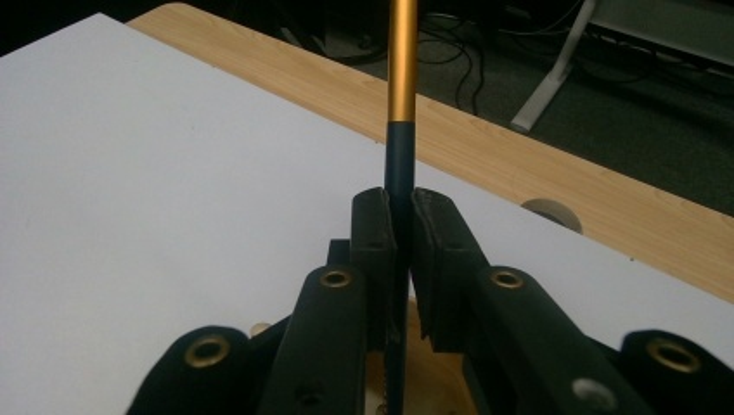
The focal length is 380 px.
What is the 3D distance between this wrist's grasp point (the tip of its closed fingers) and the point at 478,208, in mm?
180

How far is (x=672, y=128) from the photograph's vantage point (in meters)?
1.37

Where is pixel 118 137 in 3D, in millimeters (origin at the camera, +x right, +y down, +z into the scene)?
(-214, -60, 323)

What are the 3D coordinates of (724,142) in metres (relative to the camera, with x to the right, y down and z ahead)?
(1.270, -0.229, 1.327)

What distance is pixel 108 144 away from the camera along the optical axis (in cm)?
31.8

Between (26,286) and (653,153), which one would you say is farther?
(653,153)

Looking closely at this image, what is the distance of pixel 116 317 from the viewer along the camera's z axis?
0.23 m

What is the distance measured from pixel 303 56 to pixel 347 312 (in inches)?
16.44

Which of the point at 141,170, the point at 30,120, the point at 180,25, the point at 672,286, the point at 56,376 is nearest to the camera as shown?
the point at 56,376

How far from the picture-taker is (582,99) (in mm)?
1463

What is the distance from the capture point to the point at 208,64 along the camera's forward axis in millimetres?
386

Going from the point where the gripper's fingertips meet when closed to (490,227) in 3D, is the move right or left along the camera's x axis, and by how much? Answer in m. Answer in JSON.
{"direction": "right", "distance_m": 0.079}

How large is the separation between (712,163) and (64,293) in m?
1.72

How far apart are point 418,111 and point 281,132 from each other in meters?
0.14

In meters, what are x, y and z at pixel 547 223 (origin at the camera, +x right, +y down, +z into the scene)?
(0.129, 0.012, 0.267)

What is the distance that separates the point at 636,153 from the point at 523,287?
153.8cm

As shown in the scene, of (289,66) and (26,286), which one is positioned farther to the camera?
(289,66)

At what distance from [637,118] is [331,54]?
1238mm

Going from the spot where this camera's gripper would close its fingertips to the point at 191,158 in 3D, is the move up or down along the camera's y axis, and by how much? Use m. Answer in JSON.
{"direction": "up", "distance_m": 0.047}

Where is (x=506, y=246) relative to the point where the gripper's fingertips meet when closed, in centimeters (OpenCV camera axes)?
(8.7, 2.0, 14.5)

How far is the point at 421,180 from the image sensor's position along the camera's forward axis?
0.29 metres

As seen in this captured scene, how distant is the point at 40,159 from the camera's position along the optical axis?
1.009 feet

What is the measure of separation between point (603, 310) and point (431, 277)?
0.20 metres

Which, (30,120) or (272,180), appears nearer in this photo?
(272,180)

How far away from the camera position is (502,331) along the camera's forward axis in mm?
60

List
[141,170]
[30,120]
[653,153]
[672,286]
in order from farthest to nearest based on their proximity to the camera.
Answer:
1. [653,153]
2. [30,120]
3. [141,170]
4. [672,286]

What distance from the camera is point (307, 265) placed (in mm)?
249
